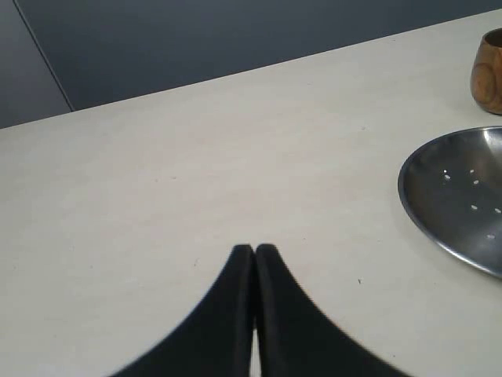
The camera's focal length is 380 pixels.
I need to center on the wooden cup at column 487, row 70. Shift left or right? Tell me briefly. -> To reach the wooden cup at column 487, row 70, the hand has to go right.
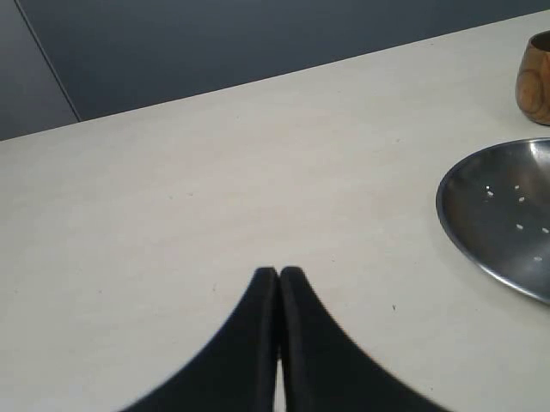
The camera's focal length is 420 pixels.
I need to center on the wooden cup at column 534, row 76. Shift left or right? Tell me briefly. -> To reach the wooden cup at column 534, row 76, the hand has to go right.
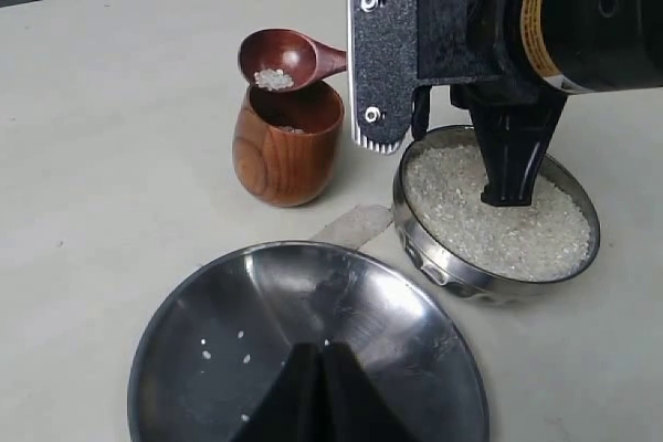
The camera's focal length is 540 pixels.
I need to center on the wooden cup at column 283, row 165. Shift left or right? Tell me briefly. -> To reach the wooden cup at column 283, row 165, the hand has to go left.
